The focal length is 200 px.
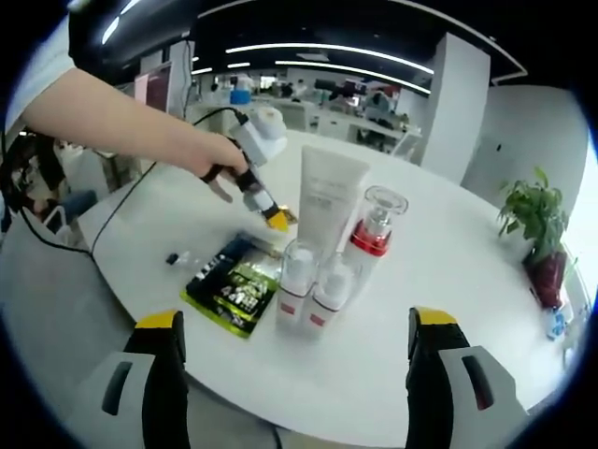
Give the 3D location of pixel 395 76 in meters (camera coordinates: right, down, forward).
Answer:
(2.220, -3.305, 3.031)

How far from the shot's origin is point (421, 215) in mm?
481

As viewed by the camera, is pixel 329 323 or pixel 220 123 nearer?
pixel 329 323

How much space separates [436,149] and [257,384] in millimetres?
2910

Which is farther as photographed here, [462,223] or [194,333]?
[462,223]

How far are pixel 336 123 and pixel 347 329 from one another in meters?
2.399

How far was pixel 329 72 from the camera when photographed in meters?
3.426

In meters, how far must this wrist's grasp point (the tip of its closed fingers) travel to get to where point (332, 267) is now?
0.038

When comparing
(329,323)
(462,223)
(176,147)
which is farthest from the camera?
(462,223)

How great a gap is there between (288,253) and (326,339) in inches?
5.27

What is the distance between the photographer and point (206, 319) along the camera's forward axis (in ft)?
0.692

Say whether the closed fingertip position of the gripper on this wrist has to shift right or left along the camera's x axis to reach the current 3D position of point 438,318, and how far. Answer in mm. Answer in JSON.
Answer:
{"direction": "right", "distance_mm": 61}

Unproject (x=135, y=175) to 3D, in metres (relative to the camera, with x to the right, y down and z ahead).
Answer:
(-0.594, -0.186, 0.540)

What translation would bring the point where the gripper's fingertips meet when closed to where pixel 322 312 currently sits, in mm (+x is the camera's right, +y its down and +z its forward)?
(14, 24, 39)

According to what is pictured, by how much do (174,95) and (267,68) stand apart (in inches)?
179.15

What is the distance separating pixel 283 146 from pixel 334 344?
0.933 feet

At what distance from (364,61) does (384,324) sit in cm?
488.9

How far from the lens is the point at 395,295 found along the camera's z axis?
0.882ft

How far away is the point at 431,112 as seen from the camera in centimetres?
191.5

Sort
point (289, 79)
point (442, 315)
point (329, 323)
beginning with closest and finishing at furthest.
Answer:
point (442, 315) < point (329, 323) < point (289, 79)

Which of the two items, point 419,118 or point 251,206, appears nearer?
point 251,206

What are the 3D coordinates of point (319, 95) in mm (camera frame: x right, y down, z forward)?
(529, -2893, 3725)

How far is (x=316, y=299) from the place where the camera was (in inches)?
6.43

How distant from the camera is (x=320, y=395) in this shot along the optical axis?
15.3cm

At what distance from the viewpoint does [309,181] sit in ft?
0.574

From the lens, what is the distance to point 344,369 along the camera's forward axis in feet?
0.585

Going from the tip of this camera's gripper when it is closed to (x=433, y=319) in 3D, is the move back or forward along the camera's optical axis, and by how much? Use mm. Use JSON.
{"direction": "back", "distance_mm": 54}
